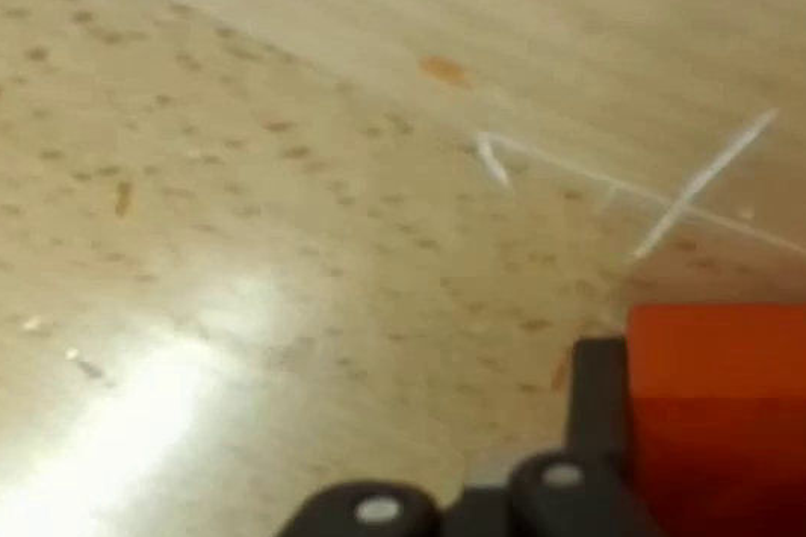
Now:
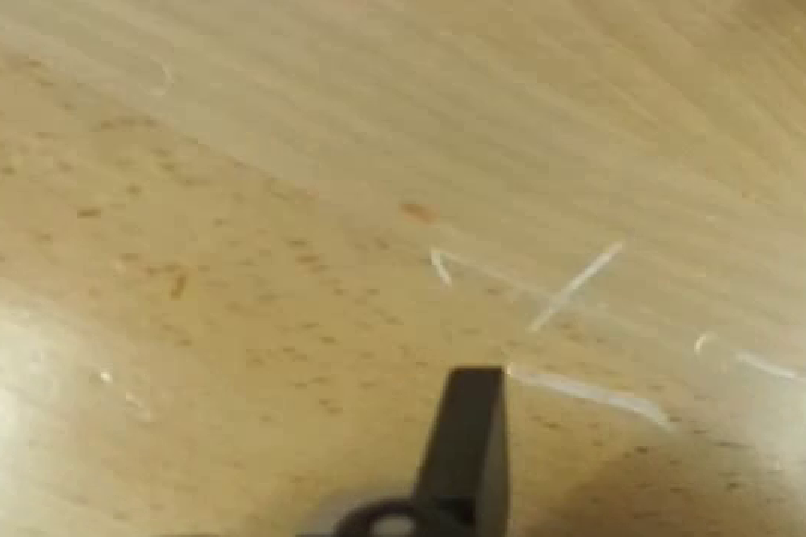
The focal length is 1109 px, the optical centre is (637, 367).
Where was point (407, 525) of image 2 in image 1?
on the gripper
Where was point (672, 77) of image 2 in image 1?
out of view
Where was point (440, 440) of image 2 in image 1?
on the gripper
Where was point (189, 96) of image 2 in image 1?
out of view
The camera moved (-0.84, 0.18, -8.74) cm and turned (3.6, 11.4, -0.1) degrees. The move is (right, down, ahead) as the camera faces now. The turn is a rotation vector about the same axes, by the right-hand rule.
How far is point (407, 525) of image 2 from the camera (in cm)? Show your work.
Match in image 1: it moves with the camera, so can't triangulate
Depth: about 11.4 cm
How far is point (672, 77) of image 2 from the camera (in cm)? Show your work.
Match in image 1: out of view, so can't triangulate
Depth: about 22.6 cm
